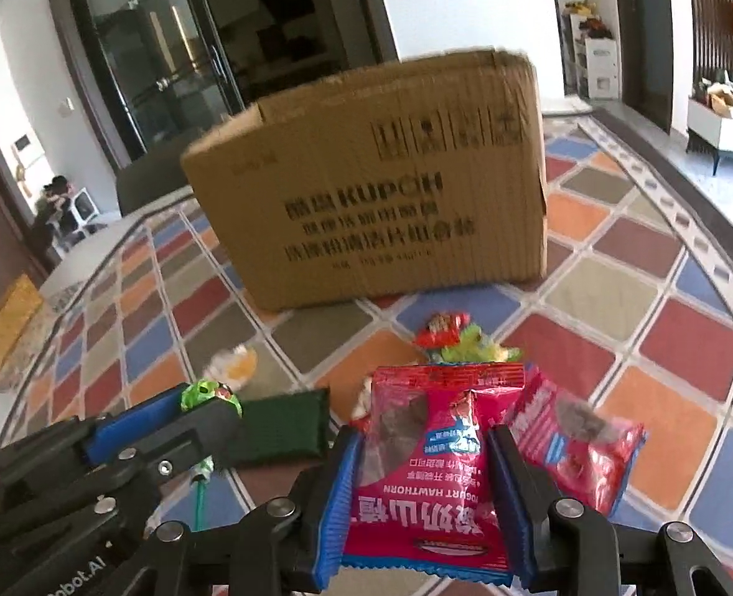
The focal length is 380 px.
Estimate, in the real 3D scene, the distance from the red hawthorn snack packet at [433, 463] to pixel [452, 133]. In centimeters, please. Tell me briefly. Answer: It comes to 17.0 centimeters.
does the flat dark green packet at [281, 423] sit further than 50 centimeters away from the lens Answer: No.
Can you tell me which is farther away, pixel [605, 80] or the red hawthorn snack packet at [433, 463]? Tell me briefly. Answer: I think pixel [605, 80].
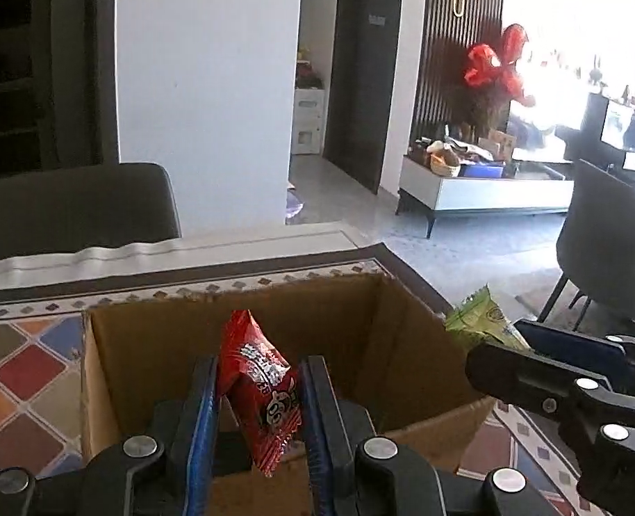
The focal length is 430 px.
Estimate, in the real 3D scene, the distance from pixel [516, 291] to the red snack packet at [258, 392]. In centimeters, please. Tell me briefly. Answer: It comes to 228.0 centimeters.
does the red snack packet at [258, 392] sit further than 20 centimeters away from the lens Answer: No.
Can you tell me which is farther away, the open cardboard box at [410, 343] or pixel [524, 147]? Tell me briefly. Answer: I think pixel [524, 147].
